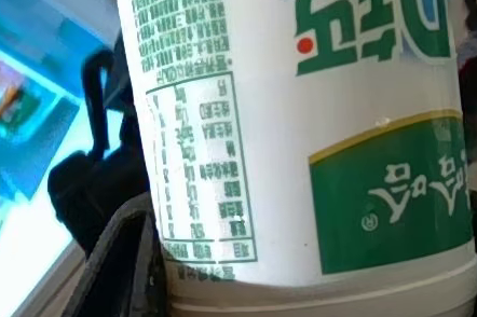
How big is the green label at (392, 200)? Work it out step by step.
Actual span: about 1.7 cm
Edges: (381, 128), (403, 261)
Apparent span = sqrt((403 - 381)^2 + (261 - 128)^2) = 135 px
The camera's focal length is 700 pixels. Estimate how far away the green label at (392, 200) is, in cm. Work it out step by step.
Distance from the camera = focal length * actual span / apparent span = 700 * 1.7 / 135 = 8.8 cm
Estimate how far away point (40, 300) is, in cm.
107.9
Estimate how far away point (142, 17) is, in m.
0.092
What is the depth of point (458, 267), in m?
0.093
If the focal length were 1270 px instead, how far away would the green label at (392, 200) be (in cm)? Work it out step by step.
Distance from the camera = focal length * actual span / apparent span = 1270 * 1.7 / 135 = 16.0 cm
